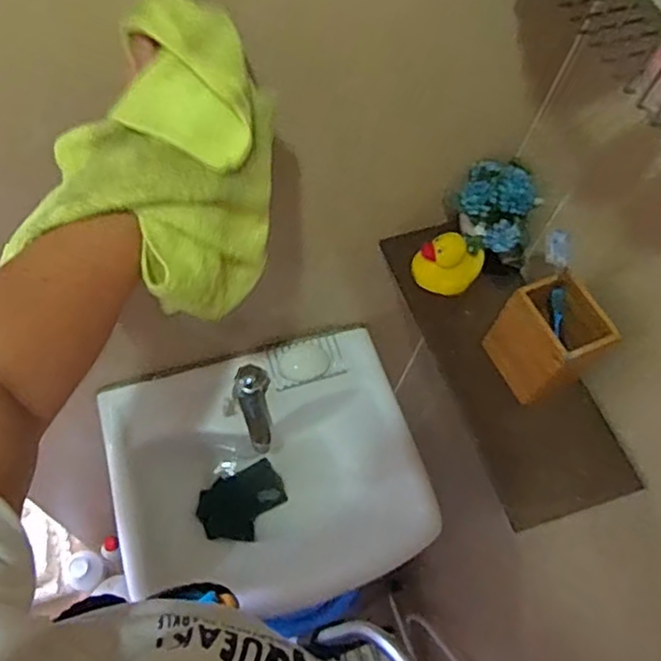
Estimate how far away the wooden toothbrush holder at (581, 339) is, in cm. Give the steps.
Edges: (497, 370), (593, 298)
Physical size ≈ 12.8 cm
Apparent size = √((593 - 497)² + (370 - 298)²) = 120 px
Focal length ≈ 630 px
Depth = focal length × physical size / apparent size = 630 × 12.8 / 120 = 67.2 cm
